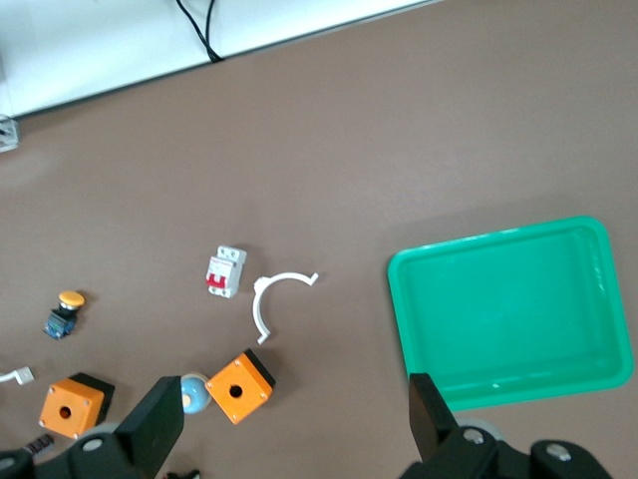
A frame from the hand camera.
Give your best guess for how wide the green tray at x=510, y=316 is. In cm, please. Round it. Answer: 33 centimeters
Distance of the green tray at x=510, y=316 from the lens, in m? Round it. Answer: 0.61 meters
